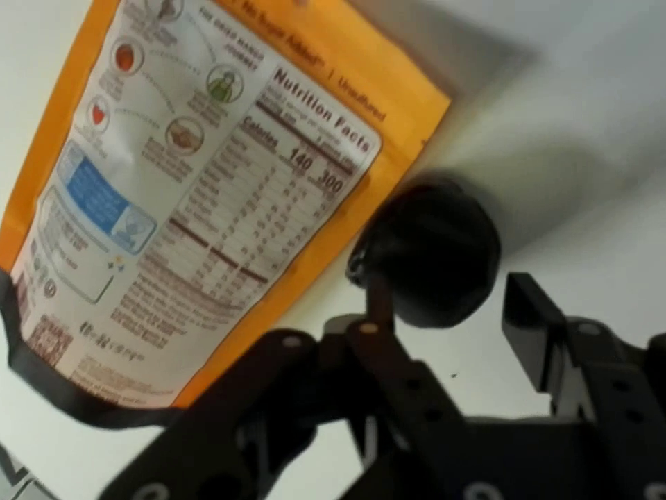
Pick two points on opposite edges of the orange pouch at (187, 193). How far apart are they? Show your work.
Real span ≈ 13.7 cm
Opposite edges: (57, 81), (302, 292)
Span in the image = √((302 - 57)² + (292 - 81)²) = 323 px
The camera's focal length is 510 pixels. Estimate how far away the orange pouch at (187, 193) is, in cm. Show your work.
Depth = focal length × real span / span in the image = 510 × 13.7 / 323 = 21.6 cm
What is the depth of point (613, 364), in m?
0.10
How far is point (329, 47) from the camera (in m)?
0.20
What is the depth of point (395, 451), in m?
0.09
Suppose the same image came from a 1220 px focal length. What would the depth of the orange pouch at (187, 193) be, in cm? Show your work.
Depth = focal length × real span / span in the image = 1220 × 13.7 / 323 = 51.7 cm
